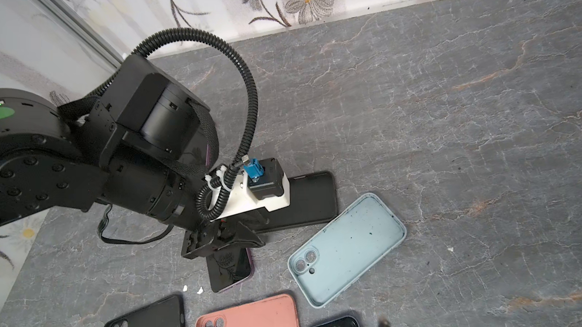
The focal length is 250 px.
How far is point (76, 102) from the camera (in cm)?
21.2
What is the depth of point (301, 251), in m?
0.347
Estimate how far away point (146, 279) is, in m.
0.421
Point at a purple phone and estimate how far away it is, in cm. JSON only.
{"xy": [233, 272], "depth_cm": 36.3}
